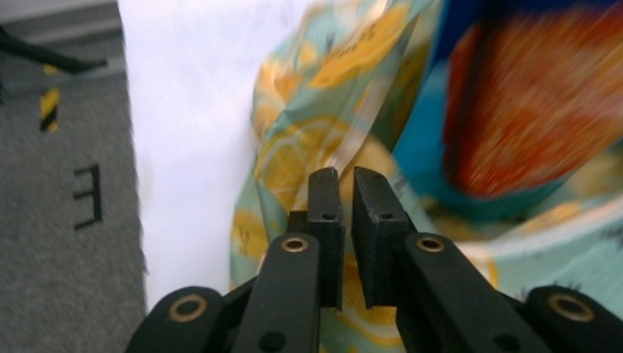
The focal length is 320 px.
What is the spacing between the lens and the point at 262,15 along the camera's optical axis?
24.9 cm

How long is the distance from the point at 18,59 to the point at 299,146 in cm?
154.1

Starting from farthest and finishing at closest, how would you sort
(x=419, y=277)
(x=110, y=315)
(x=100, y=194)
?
1. (x=100, y=194)
2. (x=110, y=315)
3. (x=419, y=277)

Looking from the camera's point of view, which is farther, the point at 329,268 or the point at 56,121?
the point at 56,121

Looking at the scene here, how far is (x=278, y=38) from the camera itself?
233 mm

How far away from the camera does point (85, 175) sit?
2.958ft

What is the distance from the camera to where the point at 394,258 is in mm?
77

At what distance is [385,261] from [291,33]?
20.7 centimetres

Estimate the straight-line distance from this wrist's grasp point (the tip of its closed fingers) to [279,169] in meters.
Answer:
0.02

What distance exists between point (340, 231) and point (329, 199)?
12 millimetres

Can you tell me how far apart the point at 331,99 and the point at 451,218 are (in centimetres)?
7.2

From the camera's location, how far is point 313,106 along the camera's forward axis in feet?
0.35

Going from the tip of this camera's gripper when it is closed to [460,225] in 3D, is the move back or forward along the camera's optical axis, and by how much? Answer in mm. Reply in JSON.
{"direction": "forward", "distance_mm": 22}

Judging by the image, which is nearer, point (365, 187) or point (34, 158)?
point (365, 187)

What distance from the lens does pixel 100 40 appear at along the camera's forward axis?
1214 mm

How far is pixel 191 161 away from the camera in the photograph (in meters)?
0.18

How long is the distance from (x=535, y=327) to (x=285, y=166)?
0.08m

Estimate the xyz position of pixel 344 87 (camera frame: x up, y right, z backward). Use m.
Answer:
(0.034, 0.012, -0.121)

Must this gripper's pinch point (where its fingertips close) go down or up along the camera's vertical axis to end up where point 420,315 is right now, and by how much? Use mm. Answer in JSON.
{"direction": "down", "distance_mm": 21}

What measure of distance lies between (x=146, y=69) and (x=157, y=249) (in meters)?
0.13

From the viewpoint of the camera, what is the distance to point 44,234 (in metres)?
0.81

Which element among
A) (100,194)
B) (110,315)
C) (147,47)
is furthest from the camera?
(100,194)

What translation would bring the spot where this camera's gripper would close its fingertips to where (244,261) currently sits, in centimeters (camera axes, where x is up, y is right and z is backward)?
(-2.5, -3.6, -1.1)

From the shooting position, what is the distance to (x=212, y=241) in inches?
6.03

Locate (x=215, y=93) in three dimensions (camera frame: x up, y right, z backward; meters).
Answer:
(0.054, -0.062, -0.205)

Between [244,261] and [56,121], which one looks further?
[56,121]

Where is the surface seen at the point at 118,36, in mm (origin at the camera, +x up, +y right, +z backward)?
(545, -751, -1226)
